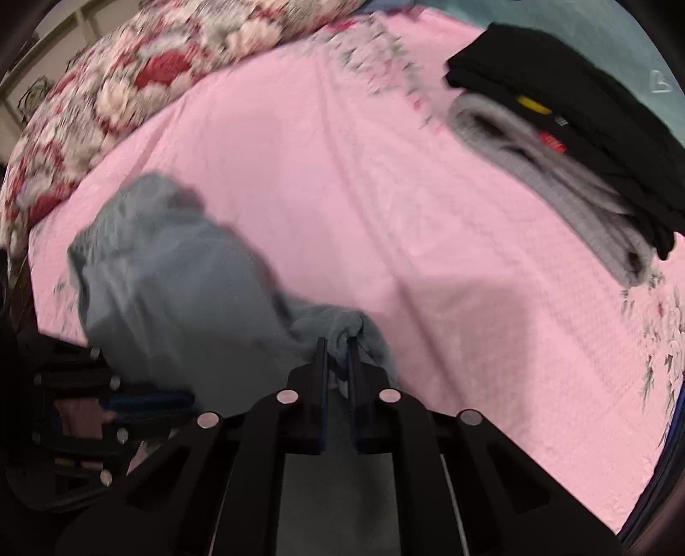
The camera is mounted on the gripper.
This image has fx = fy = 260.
Prompt: What distance is there between the surface at (522, 370) and the surface at (409, 57) in cm?
Response: Roughly 37.7 centimetres.

Prompt: What distance is there between the surface at (311, 312) and the surface at (546, 301) in cm?
Response: Roughly 16.7 centimetres.

Prompt: What distance is there between the surface at (251, 425) and the surface at (235, 109) in cm?
Response: Roughly 30.9 centimetres.

Prompt: Which one is closer up, the surface at (235, 109) or the surface at (311, 312)?
Response: The surface at (311, 312) sits closer.

Prompt: The surface at (144, 204) further away than the surface at (522, 370)?
Response: Yes

